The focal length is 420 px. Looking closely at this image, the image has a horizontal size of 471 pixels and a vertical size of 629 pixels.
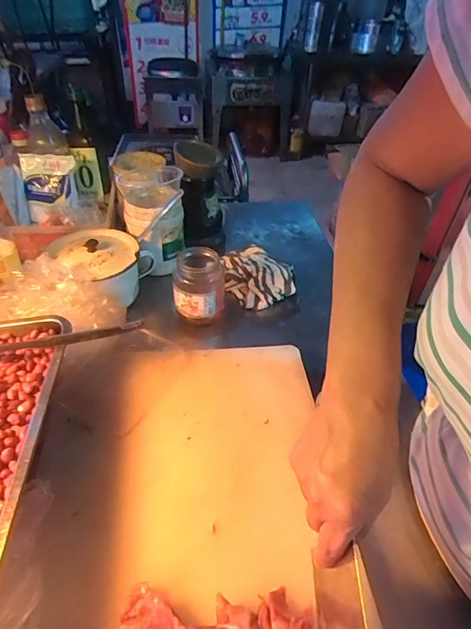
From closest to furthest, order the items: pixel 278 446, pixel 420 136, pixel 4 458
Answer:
pixel 420 136, pixel 4 458, pixel 278 446

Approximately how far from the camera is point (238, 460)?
50.0 centimetres

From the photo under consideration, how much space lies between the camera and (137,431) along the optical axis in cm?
52.4

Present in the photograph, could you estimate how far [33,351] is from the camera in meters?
0.532

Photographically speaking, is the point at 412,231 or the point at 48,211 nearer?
the point at 412,231

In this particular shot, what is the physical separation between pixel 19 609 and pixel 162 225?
1.880 feet

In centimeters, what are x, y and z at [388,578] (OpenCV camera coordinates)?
(16.2, 27.8, 44.5)

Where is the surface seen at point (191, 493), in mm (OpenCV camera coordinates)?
(-48, 198, 467)

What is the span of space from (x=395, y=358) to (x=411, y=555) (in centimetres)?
26.4

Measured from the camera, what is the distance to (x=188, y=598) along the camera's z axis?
39.7cm

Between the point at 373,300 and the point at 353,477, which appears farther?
the point at 373,300

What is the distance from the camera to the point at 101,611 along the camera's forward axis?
1.234ft

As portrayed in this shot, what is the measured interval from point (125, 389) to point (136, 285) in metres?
0.270

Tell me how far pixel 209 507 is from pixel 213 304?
0.324 meters

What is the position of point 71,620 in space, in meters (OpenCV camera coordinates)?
(-0.142, 0.265, 0.365)

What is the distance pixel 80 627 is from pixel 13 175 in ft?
2.384

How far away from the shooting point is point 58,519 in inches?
17.18

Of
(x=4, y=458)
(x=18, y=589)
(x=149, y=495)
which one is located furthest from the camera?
(x=149, y=495)

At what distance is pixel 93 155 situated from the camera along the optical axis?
843mm

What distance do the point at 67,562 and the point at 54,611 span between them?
0.135 feet

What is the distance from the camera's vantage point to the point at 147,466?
493mm

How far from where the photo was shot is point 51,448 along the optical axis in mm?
497

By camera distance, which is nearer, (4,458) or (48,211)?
(4,458)
